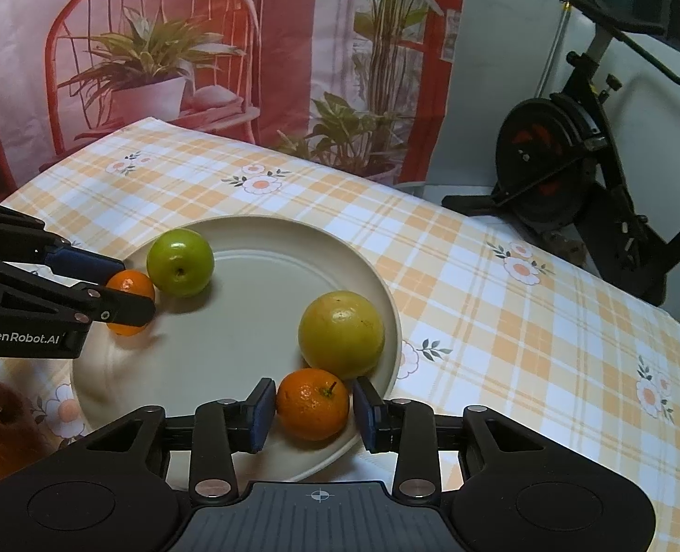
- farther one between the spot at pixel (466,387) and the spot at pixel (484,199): spot at pixel (484,199)
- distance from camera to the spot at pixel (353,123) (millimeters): 762
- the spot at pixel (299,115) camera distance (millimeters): 698
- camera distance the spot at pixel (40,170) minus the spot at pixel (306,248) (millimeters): 219
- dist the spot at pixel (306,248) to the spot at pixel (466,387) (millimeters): 144
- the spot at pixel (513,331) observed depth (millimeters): 234
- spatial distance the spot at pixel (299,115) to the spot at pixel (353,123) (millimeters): 134
